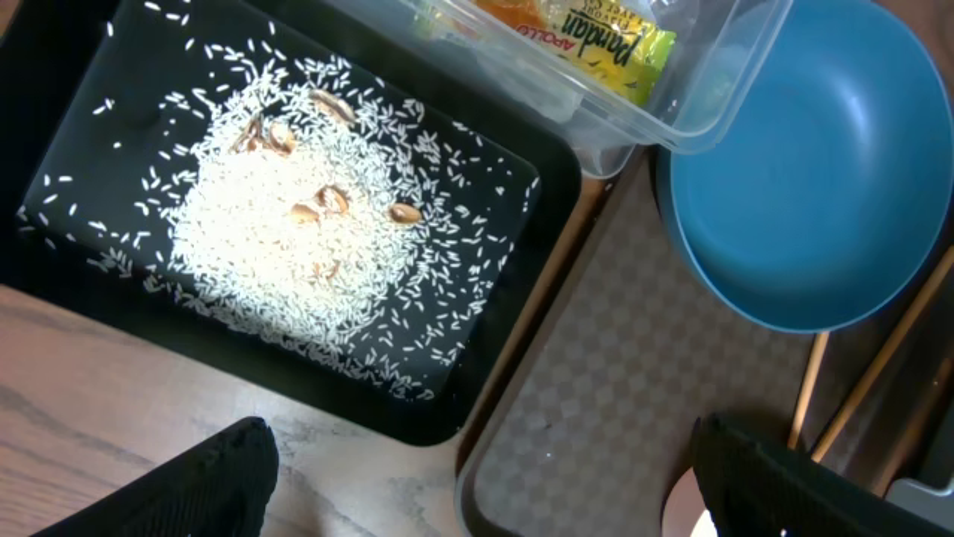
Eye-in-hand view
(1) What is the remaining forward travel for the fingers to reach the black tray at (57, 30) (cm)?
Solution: 18.7 cm.
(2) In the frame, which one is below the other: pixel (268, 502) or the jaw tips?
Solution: Pixel (268, 502) appears below the jaw tips in the frame.
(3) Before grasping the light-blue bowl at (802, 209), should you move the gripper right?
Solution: Yes
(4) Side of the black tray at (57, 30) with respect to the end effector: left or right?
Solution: Left.
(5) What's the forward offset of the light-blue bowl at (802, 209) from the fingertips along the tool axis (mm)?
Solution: Still 255 mm.
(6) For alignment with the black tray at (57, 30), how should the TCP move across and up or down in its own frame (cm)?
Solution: Move 20.4 cm left and 7.4 cm up.
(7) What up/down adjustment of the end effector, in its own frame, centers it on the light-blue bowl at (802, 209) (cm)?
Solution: Move 3.9 cm down.
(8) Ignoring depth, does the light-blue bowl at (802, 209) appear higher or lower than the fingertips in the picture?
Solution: In the picture, the light-blue bowl at (802, 209) appears higher than the fingertips.
